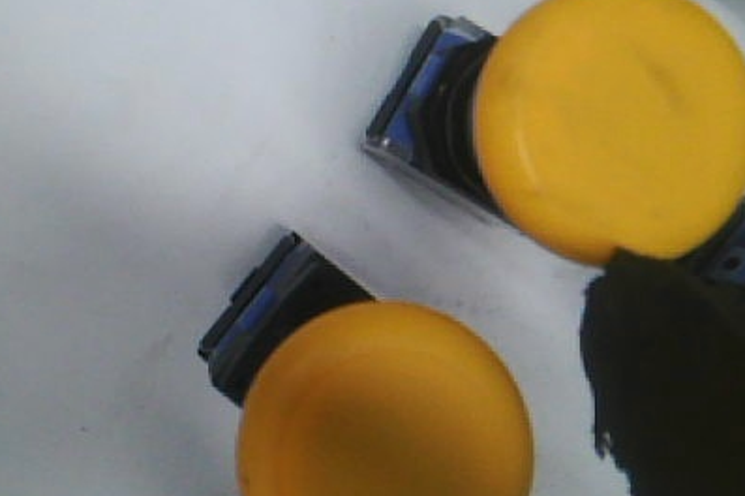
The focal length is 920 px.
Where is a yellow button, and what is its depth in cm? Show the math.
Position in the image: (385, 446)
Opposite edges: (239, 454), (532, 454)
Span in pixels = 532 - 239 = 293 px
True span: about 3.7 cm
Distance = focal length * true span / span in pixels = 920 * 3.7 / 293 = 11.6 cm
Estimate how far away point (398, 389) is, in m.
0.116
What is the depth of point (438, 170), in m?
0.170
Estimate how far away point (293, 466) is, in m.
0.115
